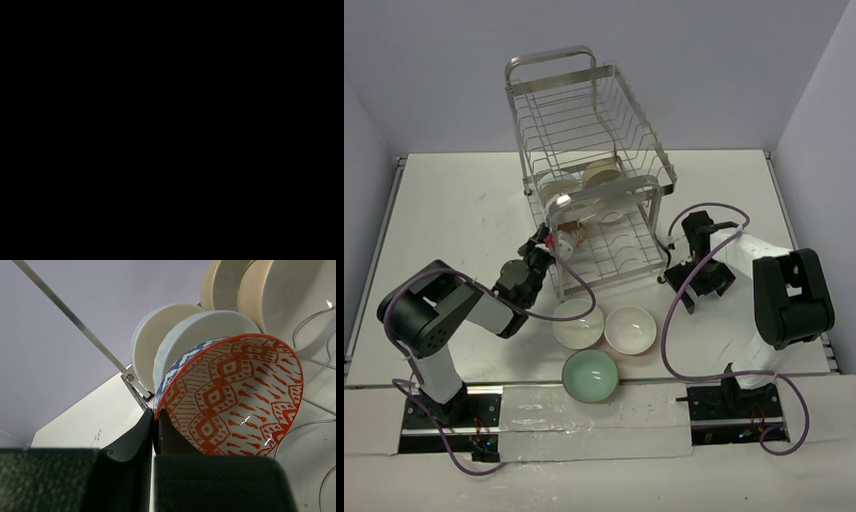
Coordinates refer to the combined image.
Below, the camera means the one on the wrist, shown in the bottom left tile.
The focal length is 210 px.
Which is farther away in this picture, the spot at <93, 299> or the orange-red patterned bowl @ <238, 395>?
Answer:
spot at <93, 299>
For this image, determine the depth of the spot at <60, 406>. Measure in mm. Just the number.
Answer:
563
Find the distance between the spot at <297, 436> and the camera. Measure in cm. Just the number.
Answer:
21.5
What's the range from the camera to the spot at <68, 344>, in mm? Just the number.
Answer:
474
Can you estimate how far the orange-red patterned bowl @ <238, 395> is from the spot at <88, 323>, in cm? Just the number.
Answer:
38.8
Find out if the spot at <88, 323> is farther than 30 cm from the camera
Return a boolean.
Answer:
true
